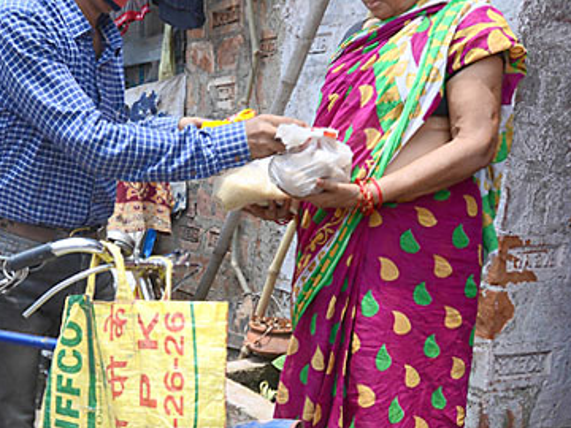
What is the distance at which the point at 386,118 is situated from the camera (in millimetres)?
2010

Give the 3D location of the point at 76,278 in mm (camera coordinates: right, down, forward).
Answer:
(-451, 138, 1667)

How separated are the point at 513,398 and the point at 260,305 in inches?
54.5

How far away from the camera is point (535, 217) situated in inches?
104

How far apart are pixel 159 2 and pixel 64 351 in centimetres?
323

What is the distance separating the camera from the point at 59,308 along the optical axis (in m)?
2.20

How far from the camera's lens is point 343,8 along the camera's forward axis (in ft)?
11.3

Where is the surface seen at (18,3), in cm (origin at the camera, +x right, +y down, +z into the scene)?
(-67, -53, 194)

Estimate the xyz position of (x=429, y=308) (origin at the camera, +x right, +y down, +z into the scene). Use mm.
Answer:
(358, 241, 2063)

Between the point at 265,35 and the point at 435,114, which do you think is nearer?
the point at 435,114

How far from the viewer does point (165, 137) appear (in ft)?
5.83

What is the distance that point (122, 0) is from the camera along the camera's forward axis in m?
2.07

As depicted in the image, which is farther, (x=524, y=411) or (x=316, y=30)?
(x=316, y=30)

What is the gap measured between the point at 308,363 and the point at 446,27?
95 centimetres

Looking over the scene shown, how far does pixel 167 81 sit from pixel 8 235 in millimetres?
3085

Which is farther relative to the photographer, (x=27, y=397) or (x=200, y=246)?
(x=200, y=246)

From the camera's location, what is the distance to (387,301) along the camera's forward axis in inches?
80.0

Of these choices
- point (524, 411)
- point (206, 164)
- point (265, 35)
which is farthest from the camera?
point (265, 35)

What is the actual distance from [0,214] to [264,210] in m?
0.73

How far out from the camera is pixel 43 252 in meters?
1.80

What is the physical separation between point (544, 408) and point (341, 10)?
1797mm

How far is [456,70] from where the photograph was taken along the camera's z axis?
1.99 m

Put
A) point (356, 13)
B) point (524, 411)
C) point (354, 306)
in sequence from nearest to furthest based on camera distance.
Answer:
point (354, 306), point (524, 411), point (356, 13)
